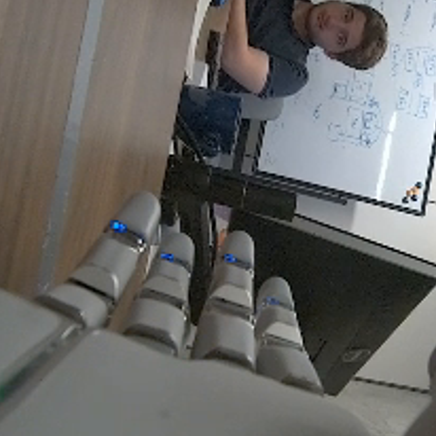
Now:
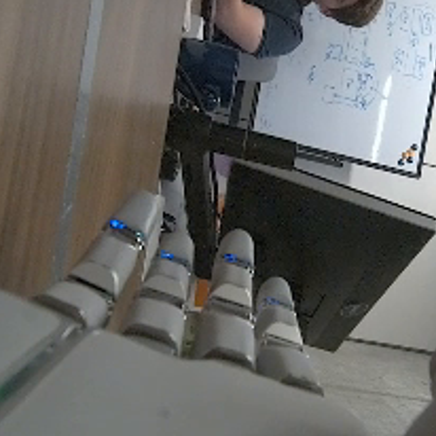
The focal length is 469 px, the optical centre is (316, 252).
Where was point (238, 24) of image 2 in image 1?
[242, 66]
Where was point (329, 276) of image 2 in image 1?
[331, 320]
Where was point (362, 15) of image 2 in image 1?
[365, 58]
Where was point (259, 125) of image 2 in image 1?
[263, 163]
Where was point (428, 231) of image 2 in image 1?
[433, 279]
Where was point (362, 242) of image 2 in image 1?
[366, 287]
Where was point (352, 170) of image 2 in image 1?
[356, 208]
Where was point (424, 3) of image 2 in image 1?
[428, 45]
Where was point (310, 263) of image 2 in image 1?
[312, 307]
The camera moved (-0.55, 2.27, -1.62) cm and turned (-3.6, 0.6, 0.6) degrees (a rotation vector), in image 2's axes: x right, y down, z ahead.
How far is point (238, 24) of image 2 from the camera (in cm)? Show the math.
Match in image 1: (242, 66)
Lens distortion: small, but non-square pixels can throw off triangulation
Estimated depth ≈ 142.8 cm
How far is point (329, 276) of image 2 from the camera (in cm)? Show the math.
Match in image 1: (331, 320)
Lens distortion: small, but non-square pixels can throw off triangulation
Estimated depth ≈ 94.7 cm
